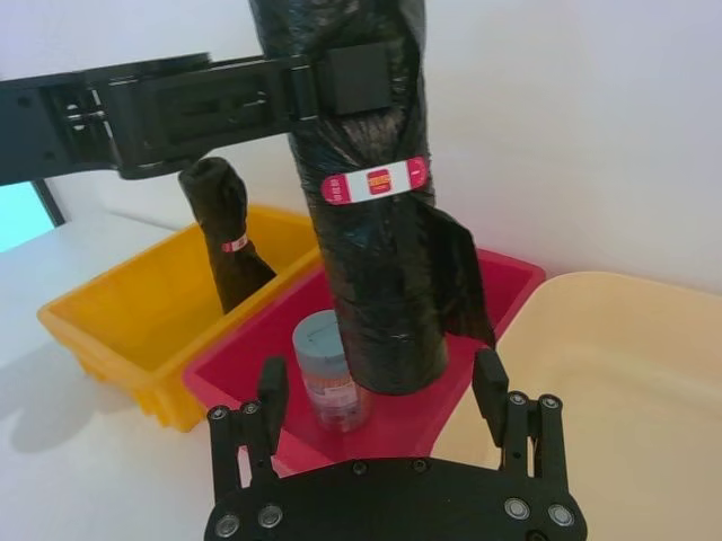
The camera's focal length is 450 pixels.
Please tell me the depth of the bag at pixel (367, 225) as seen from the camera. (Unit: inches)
Somewhere near 5.9 in.
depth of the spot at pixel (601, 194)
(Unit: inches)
Roughly 13.2 in from the viewpoint.
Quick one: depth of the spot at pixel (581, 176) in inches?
That's 13.2 in.
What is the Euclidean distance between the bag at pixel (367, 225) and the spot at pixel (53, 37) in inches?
approx 27.0 in
